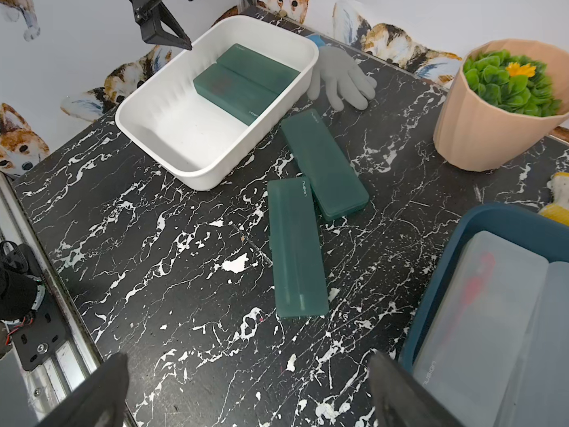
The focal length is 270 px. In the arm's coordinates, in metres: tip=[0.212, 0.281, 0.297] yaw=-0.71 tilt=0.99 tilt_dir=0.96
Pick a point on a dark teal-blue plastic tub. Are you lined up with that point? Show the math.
Dark teal-blue plastic tub: at (547, 237)
Going straight down, the gripper lands at: (284, 376)
Error right in the image ≈ 0.307 m
Error up in the image ≈ 0.129 m
Image right, in the arm's axes = (cos(yaw), sin(yaw)) = (cos(-0.71), sin(-0.71)) = (0.758, -0.652)
Image up, in the arm's axes = (-sin(yaw), cos(yaw)) = (0.652, 0.758)
Move = error right * image right + error up * image up = 0.307 * (0.758, -0.652) + 0.129 * (0.652, 0.758) = (0.317, -0.102) m
New position = tip + move = (0.212, 0.281) + (0.317, -0.102) = (0.529, 0.179) m
Distance to move = sqrt(0.317^2 + (-0.102)^2) = 0.333 m
Lined up (within 0.02 m)? 0.333 >= 0.02, so no
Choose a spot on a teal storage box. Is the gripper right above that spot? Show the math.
Teal storage box: at (297, 257)
Going straight down, the gripper lands at: (284, 376)
Error right in the image ≈ 0.026 m
Error up in the image ≈ 0.135 m
Image right, in the arm's axes = (cos(yaw), sin(yaw)) = (cos(-0.71), sin(-0.71)) = (0.758, -0.652)
Image up, in the arm's axes = (-sin(yaw), cos(yaw)) = (0.652, 0.758)
Move = error right * image right + error up * image up = 0.026 * (0.758, -0.652) + 0.135 * (0.652, 0.758) = (0.108, 0.085) m
New position = tip + move = (0.212, 0.281) + (0.108, 0.085) = (0.320, 0.366) m
Distance to move = sqrt(0.108^2 + 0.085^2) = 0.137 m
Lined up (within 0.02 m)? 0.137 >= 0.02, so no
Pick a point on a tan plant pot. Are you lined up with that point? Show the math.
Tan plant pot: at (483, 136)
Going straight down, the gripper lands at: (284, 376)
Error right in the image ≈ 0.278 m
Error up in the image ≈ 0.258 m
Image right, in the arm's axes = (cos(yaw), sin(yaw)) = (cos(-0.71), sin(-0.71)) = (0.758, -0.652)
Image up, in the arm's axes = (-sin(yaw), cos(yaw)) = (0.652, 0.758)
Move = error right * image right + error up * image up = 0.278 * (0.758, -0.652) + 0.258 * (0.652, 0.758) = (0.379, 0.014) m
New position = tip + move = (0.212, 0.281) + (0.379, 0.014) = (0.591, 0.295) m
Distance to move = sqrt(0.379^2 + 0.014^2) = 0.379 m
Lined up (within 0.02 m)? 0.379 >= 0.02, so no
